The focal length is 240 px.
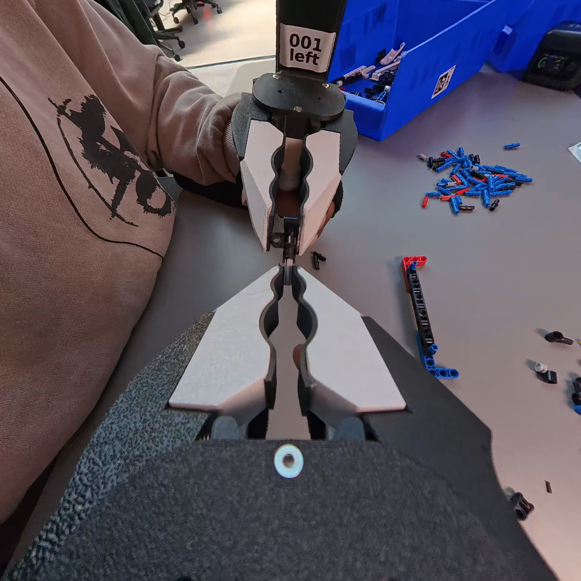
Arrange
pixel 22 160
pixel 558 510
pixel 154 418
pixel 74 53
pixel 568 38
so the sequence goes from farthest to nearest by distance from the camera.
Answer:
pixel 568 38 → pixel 74 53 → pixel 22 160 → pixel 558 510 → pixel 154 418

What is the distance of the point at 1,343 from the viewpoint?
167mm

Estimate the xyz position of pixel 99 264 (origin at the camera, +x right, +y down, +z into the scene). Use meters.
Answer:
(-0.176, -0.024, 0.225)

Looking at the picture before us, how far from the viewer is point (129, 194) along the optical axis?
0.259 m

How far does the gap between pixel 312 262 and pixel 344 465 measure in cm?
23.5

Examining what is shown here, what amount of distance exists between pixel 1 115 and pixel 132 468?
26.1 cm

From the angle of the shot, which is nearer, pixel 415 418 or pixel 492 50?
pixel 415 418

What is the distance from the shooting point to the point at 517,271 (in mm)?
235

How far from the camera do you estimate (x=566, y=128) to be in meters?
0.326

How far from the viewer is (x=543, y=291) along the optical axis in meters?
0.223

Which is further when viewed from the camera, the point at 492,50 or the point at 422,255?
the point at 492,50

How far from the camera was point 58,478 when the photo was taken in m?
0.199

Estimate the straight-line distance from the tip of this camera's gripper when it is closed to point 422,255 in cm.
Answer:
17.8

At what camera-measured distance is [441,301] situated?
0.759 feet

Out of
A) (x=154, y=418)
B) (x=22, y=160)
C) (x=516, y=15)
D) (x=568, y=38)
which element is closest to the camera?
(x=154, y=418)

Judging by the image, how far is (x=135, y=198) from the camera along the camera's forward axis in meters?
0.265

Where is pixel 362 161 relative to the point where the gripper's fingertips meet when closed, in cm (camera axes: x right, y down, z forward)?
(10.2, -17.0, 19.6)

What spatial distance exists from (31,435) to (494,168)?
52.8 centimetres

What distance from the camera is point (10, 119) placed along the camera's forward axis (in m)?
0.175

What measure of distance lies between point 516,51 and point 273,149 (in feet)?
1.684

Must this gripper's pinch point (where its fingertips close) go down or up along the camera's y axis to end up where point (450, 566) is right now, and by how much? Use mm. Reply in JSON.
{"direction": "down", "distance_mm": 57}

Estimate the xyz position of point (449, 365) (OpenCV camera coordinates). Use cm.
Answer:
(13.3, 6.2, 20.3)

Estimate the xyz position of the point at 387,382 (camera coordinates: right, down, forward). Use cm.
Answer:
(2.8, 2.6, 7.0)

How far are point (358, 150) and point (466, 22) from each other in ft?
0.599

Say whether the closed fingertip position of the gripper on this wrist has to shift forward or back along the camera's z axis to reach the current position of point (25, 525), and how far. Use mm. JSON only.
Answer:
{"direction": "forward", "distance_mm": 40}

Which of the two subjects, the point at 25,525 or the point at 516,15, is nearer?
the point at 25,525

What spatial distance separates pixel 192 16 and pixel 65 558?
16.188ft
